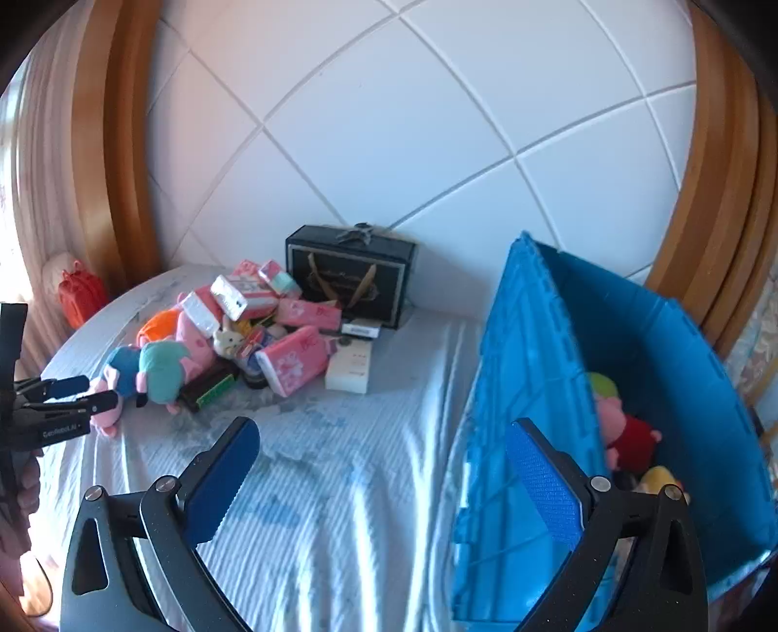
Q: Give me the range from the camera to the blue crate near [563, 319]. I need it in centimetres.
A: about 24.8 cm
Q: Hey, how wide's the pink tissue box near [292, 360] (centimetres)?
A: about 8.8 cm
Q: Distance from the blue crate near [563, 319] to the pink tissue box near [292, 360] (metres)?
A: about 0.409 m
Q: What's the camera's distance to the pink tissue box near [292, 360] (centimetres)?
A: about 49.1 cm
